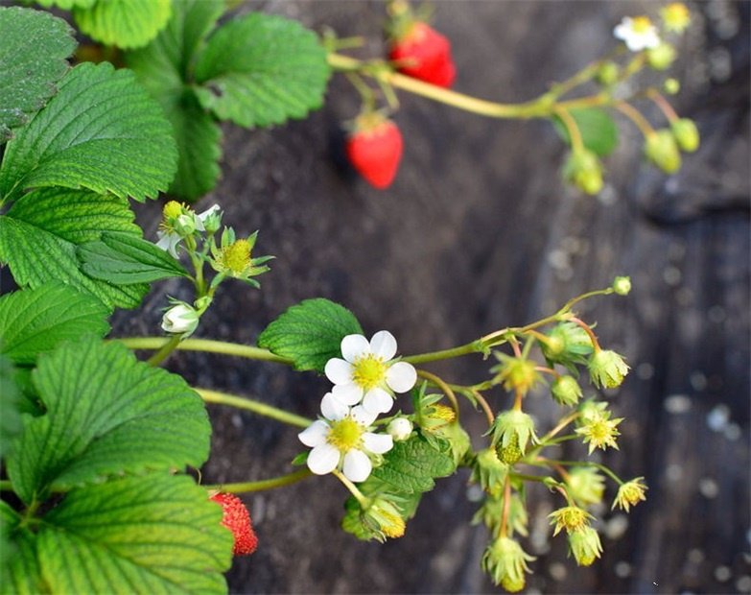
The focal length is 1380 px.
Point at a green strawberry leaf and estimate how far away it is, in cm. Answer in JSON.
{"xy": [105, 420], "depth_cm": 34.8}
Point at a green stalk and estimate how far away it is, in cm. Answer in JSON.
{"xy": [253, 407], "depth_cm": 42.5}
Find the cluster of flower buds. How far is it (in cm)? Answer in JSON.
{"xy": [200, 253], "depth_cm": 36.6}
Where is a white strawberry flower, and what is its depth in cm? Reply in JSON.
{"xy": [343, 440], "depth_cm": 37.3}
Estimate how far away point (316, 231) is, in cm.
57.2
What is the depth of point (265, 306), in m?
0.524
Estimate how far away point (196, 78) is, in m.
0.499
